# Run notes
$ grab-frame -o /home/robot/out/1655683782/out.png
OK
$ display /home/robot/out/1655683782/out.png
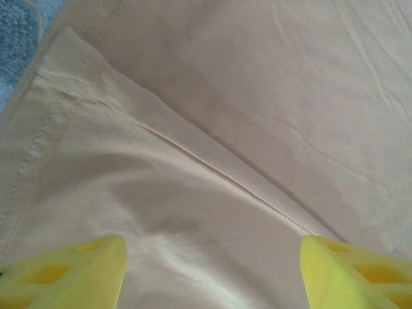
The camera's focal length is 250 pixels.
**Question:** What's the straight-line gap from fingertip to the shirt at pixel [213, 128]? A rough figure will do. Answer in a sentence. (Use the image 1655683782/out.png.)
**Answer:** From the end effector fingertips to the shirt at pixel [213, 128] it is 7 centimetres.

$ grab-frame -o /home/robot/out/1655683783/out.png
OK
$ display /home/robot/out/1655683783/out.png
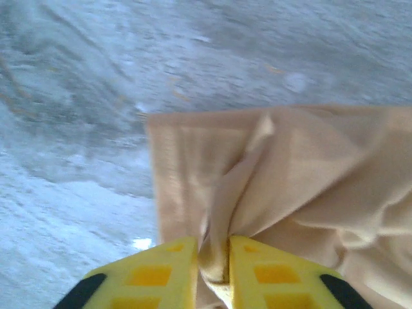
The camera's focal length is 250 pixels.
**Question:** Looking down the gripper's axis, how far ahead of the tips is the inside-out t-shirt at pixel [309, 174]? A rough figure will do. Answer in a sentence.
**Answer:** The inside-out t-shirt at pixel [309, 174] lies ahead of the gripper tips, along the gripper axis, by 3 centimetres.

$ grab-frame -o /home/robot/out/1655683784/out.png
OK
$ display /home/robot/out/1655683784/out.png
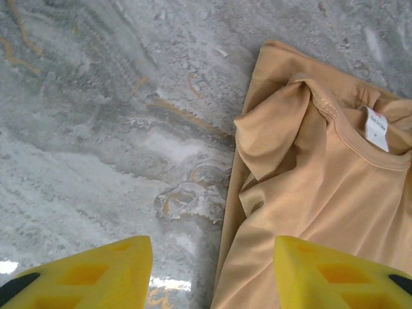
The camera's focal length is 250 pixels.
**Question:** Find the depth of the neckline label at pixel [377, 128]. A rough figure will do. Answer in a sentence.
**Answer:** The neckline label at pixel [377, 128] has a depth from the camera of 18 centimetres.

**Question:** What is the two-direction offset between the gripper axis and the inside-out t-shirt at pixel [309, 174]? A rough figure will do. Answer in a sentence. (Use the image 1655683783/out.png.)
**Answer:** The alignment correction needed for the inside-out t-shirt at pixel [309, 174] in the end effector's frame is 4 centimetres right and 2 centimetres up.

